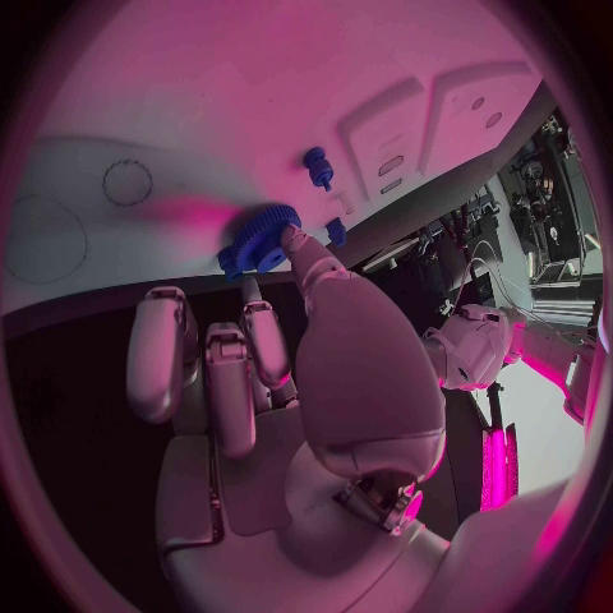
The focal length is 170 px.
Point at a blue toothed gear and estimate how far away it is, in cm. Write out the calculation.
Pixel: (258, 248)
Edge pixels: (228, 278), (295, 211)
Size in the image = √((295 − 228)² + (278 − 211)²) = 95 px
Actual size ≈ 7.5 cm
Depth = focal length × actual size ÷ size in the image = 170 × 7.5 ÷ 95 = 13.4 cm
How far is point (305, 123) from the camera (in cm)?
6.9
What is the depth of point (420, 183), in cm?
17.4
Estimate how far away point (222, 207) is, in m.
0.099
